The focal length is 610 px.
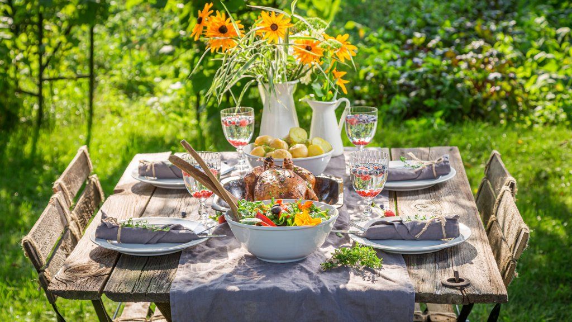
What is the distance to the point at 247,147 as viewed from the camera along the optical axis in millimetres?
2582

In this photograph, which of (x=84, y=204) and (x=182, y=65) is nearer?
(x=84, y=204)

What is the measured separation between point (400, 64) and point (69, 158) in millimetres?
3305

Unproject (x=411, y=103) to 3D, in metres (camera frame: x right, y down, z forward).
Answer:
(1.22, -0.56, 5.90)

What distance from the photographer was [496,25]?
23.4 feet

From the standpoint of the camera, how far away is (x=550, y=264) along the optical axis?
364 cm

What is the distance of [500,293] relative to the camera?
1.66 meters

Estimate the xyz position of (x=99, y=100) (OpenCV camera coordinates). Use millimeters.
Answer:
(-2009, -653, 6523)

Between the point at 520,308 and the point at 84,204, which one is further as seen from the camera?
the point at 520,308

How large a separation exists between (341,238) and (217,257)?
427 millimetres

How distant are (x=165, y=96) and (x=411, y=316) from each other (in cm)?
513

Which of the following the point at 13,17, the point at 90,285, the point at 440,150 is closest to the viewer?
the point at 90,285

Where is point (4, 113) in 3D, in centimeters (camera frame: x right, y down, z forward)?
(-259, -44, 557)

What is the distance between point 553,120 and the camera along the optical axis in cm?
565

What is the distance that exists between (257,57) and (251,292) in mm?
1170

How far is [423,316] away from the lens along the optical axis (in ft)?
9.33

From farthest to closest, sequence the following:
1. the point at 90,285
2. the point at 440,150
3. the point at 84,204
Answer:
the point at 440,150 > the point at 84,204 > the point at 90,285

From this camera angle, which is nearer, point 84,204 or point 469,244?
point 469,244

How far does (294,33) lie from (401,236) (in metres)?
1.15

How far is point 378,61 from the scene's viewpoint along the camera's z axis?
20.0 ft

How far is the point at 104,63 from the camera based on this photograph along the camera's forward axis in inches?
279

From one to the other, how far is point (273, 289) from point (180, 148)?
3.78 meters

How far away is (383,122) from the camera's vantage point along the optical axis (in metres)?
5.74
